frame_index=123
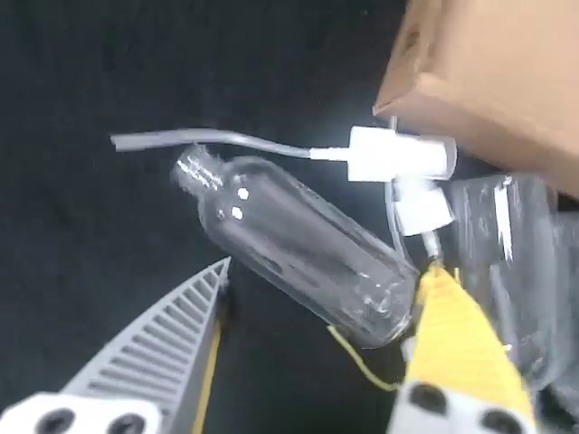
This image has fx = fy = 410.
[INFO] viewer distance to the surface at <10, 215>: 21.4 centimeters
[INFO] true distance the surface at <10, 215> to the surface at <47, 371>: 8.3 centimeters
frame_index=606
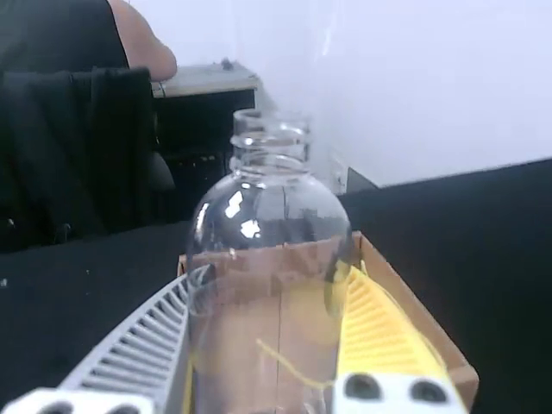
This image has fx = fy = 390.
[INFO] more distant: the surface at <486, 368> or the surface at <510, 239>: The surface at <510, 239>
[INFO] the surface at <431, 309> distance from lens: 40.9 centimeters
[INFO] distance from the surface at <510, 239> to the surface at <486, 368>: 26.5 centimeters
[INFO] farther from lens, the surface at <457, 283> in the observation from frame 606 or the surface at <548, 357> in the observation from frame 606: The surface at <457, 283> in the observation from frame 606
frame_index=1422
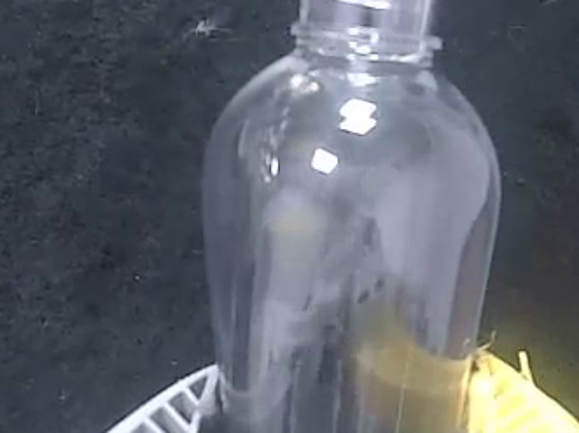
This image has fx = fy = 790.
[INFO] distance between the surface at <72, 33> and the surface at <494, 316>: 15.1 centimeters
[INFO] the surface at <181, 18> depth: 26.2 centimeters
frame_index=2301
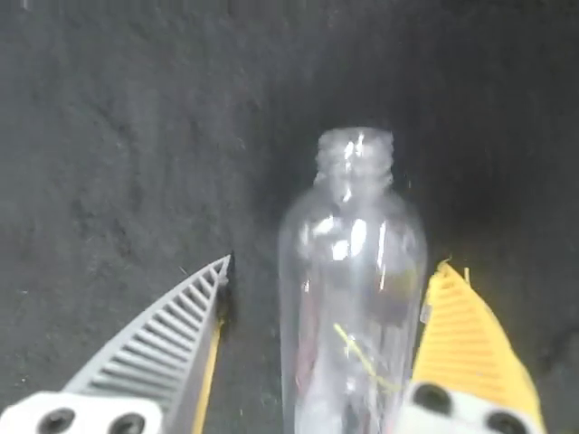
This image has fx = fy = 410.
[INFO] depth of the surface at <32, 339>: 18.0 centimeters
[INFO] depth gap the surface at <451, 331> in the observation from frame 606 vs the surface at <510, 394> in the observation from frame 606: 7.6 centimeters
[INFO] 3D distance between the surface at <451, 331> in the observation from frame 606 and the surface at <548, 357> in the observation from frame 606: 7.8 centimeters
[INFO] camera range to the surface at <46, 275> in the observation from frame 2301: 16.8 centimeters
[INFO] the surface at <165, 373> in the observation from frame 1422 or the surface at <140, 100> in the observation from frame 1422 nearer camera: The surface at <165, 373> in the observation from frame 1422
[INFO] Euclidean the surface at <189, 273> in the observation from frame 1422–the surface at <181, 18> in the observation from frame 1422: 9.5 centimeters
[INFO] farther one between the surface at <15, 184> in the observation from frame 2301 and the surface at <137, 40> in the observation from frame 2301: The surface at <15, 184> in the observation from frame 2301
